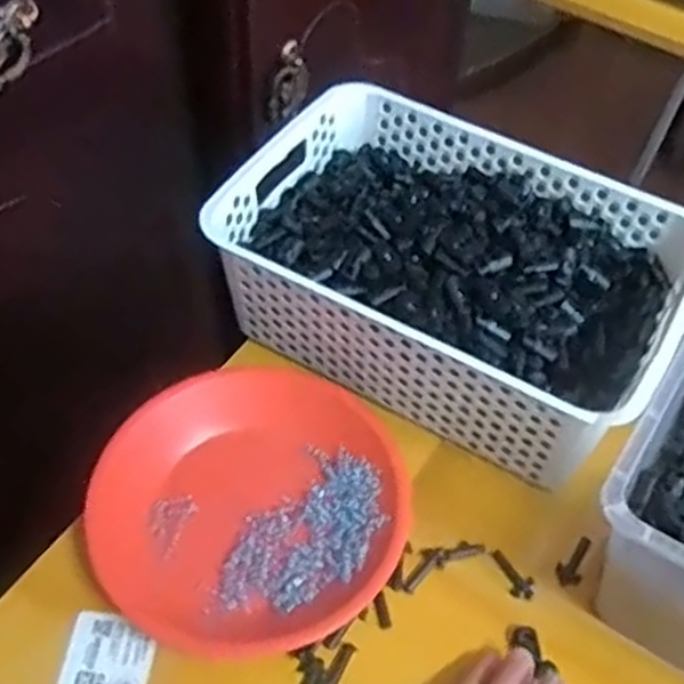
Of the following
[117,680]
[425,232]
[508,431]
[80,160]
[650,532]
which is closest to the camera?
[650,532]

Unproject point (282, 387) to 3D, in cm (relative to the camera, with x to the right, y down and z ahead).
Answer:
(-4.0, 3.1, 59.1)

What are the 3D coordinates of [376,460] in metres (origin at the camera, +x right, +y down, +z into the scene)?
(0.023, 0.079, 0.572)

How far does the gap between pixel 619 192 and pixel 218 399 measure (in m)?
0.320

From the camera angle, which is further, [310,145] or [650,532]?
[310,145]

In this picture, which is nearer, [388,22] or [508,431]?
[508,431]

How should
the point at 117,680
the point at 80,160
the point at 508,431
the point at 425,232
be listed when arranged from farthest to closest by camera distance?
1. the point at 80,160
2. the point at 425,232
3. the point at 508,431
4. the point at 117,680

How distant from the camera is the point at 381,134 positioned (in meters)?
0.681

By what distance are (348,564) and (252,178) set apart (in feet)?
0.878

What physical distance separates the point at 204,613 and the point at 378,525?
0.379 ft

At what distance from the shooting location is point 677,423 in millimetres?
586

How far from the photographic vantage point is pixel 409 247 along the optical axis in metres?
0.599

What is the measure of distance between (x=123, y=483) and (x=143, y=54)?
1.269 feet

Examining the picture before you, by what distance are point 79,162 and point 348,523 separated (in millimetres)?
427

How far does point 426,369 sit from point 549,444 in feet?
0.291

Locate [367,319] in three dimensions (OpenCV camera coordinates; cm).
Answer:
(1.6, -1.4, 53.9)

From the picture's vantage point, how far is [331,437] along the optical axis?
578 mm

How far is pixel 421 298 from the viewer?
0.574 m

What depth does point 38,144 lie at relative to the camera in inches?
29.16

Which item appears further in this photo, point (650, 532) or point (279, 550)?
point (279, 550)

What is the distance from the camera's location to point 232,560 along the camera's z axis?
0.532 metres

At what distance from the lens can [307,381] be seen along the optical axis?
0.593 metres

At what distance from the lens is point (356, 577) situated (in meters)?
0.515
